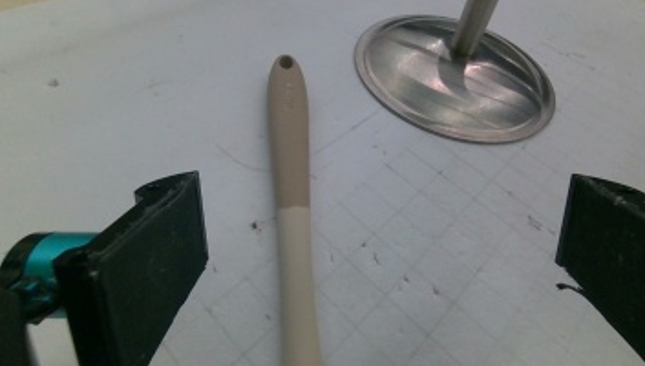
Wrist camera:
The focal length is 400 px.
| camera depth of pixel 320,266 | 18 centimeters. |
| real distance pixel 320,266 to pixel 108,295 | 12 centimeters. |
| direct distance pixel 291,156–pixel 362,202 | 4 centimeters. |
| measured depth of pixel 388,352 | 16 centimeters. |
